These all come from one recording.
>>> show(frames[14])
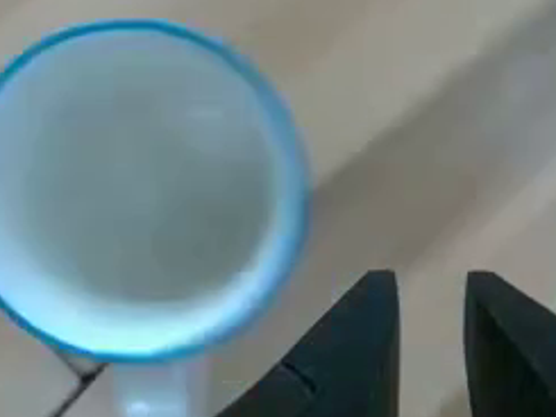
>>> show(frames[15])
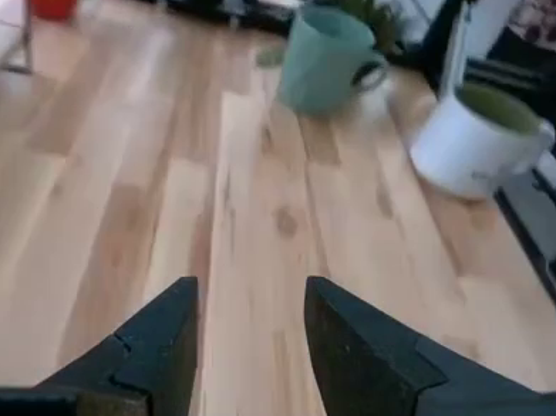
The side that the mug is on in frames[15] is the right.
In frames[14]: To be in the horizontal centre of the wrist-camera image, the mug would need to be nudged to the right.
